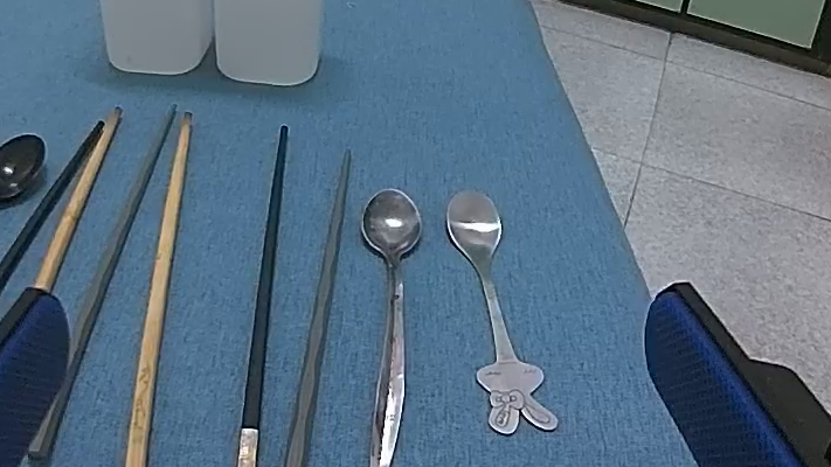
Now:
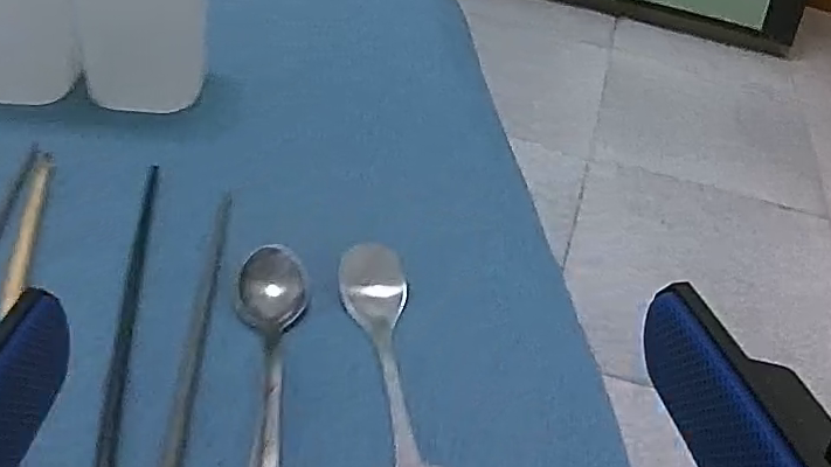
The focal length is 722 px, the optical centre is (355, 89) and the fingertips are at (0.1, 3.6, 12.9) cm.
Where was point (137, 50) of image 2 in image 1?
[264, 30]
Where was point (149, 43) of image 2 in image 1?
[275, 25]
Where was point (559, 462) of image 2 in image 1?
[624, 365]
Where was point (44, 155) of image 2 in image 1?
[185, 115]
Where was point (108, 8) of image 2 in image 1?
out of view
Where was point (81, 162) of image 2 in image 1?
[215, 122]
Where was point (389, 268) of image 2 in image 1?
[487, 210]
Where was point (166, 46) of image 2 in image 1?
[290, 28]
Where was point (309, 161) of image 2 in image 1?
[414, 128]
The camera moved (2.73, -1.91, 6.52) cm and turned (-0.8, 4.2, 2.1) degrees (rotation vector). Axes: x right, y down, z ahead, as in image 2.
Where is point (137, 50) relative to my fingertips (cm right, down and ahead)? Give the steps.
In image 1: (264, 30)
Lens distortion: too large to triangulate
Estimated depth ≈ 36.4 cm
Right of the camera ≈ -11.4 cm
Down from the camera ≈ -2.0 cm
Offset = (right, down, depth) − fingertips = (-11.4, -2.0, 36.4) − (0.1, 3.6, 12.9) = (-11.5, -5.6, 23.5) cm
Between the fingers? no
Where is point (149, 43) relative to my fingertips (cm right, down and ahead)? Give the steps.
In image 1: (275, 25)
Lens distortion: too large to triangulate
Estimated depth ≈ 36.3 cm
Right of the camera ≈ -10.7 cm
Down from the camera ≈ -2.4 cm
Offset = (right, down, depth) − fingertips = (-10.7, -2.4, 36.3) − (0.1, 3.6, 12.9) = (-10.8, -6.0, 23.4) cm
Between the fingers? no
